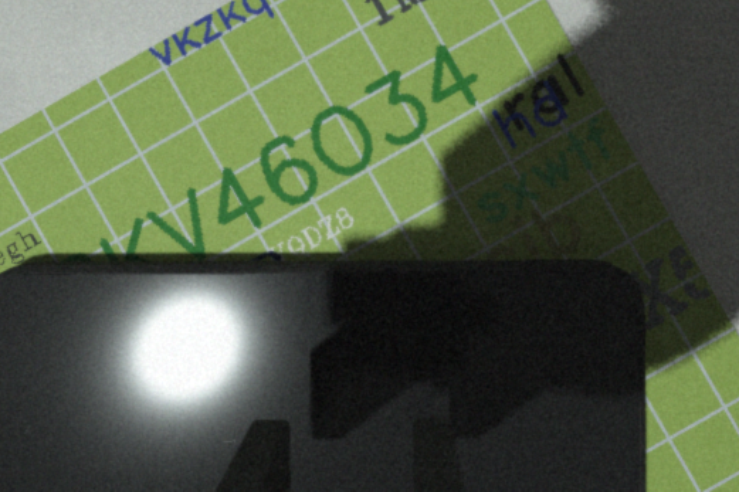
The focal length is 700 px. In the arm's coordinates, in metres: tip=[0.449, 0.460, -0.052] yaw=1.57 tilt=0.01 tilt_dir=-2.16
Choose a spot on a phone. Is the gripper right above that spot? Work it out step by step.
Phone: at (314, 360)
Spot straight below the gripper: (360, 422)
Error right in the picture ≈ -0.010 m
Error up in the picture ≈ 0.014 m
Picture right, in the arm's axes = (cos(yaw), sin(yaw)) = (cos(1.57), sin(1.57)) = (0.001, 1.000)
Picture up, in the arm's axes = (-sin(yaw), cos(yaw)) = (-1.000, 0.001)
Move = error right · picture right + error up · picture up = -0.010 · (0.001, 1.000) + 0.014 · (-1.000, 0.001) = (-0.014, -0.010) m
Target = tip + move = (0.449, 0.460) + (-0.014, -0.010) = (0.435, 0.450) m
Distance to move = √((-0.014)² + (-0.010)²) = 0.017 m
Lined up (within 0.02 m)? 0.017 < 0.02, so yes
